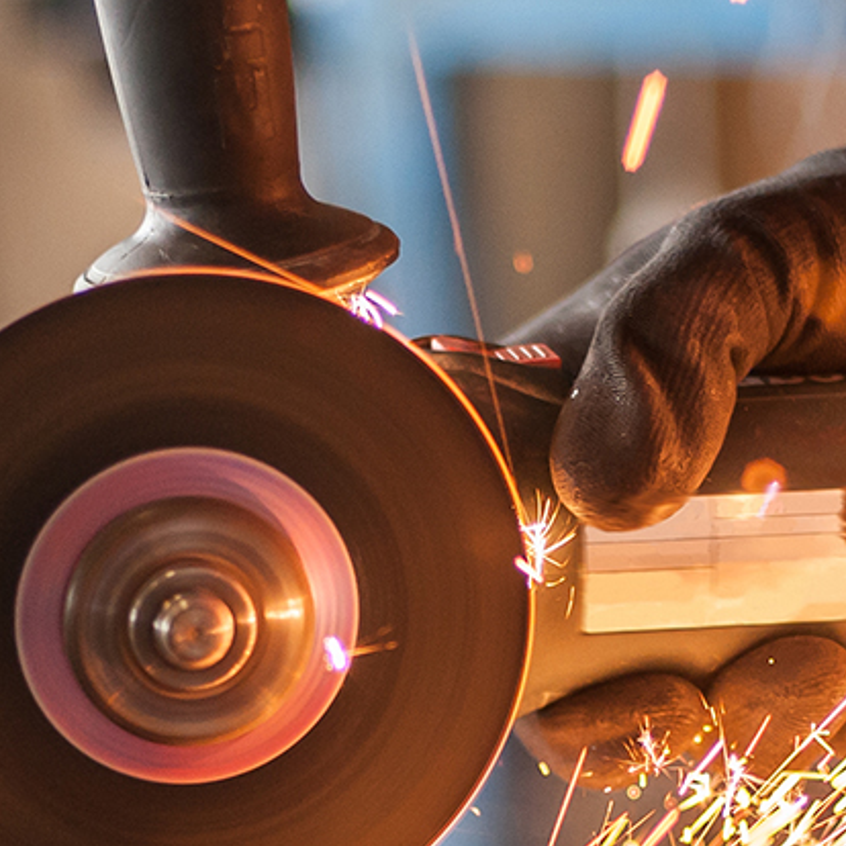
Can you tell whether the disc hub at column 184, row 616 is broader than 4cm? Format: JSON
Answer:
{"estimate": true}
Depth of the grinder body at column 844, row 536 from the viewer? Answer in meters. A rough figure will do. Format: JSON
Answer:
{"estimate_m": 0.40}
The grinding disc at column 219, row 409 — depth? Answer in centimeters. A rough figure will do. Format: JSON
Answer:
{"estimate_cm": 36}
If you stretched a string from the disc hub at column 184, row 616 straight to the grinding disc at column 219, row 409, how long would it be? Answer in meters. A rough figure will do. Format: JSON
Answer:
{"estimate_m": 0.04}
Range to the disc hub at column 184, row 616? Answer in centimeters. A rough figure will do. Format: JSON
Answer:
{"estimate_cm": 35}
